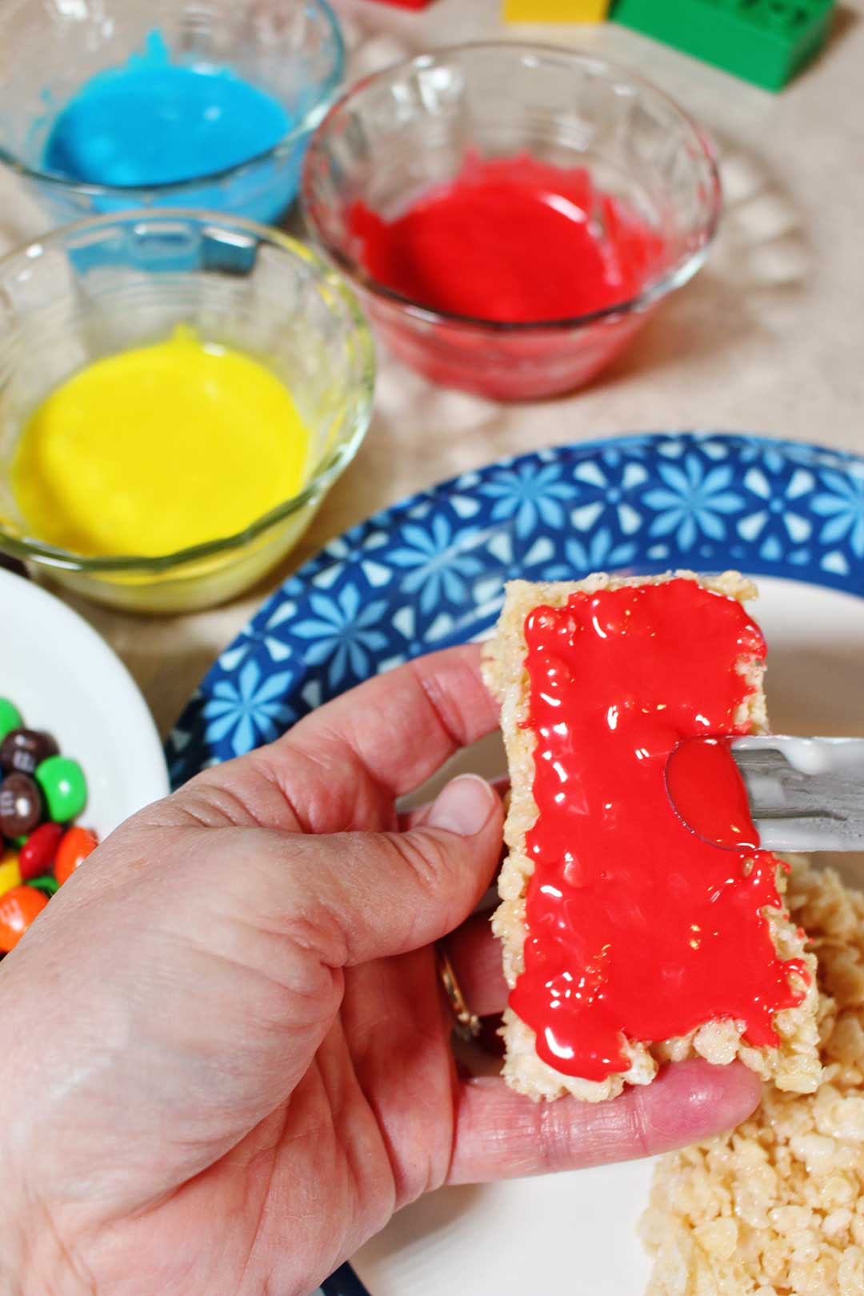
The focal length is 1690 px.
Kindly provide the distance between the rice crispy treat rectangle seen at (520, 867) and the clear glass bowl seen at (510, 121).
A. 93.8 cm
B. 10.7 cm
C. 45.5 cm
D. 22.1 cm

D. 22.1 cm

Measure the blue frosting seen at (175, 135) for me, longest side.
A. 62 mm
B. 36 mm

A. 62 mm

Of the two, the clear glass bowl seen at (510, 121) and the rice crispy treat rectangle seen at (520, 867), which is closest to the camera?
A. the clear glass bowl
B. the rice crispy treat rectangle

B. the rice crispy treat rectangle

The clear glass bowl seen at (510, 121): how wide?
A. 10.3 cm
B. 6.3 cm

A. 10.3 cm

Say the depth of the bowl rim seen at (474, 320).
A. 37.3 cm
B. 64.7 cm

A. 37.3 cm

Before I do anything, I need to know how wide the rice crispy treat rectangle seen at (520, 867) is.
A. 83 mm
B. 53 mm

B. 53 mm

